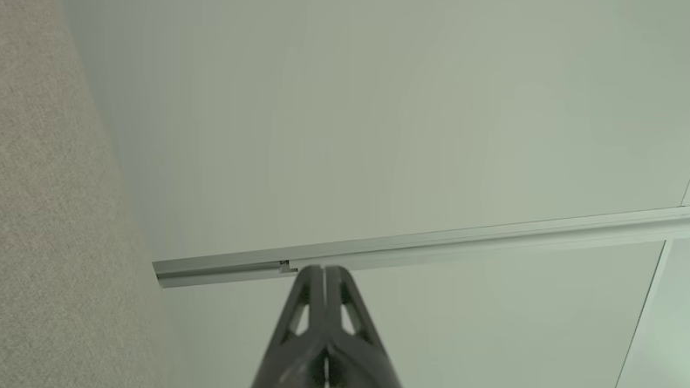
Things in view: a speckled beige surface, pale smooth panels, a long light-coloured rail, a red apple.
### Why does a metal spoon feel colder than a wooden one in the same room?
Metal conducts heat away from your hand faster than wood does.

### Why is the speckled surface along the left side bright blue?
It's not blue; it's beige.

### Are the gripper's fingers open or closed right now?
Closed

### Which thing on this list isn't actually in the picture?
Apple

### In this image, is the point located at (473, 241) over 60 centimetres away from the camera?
Yes

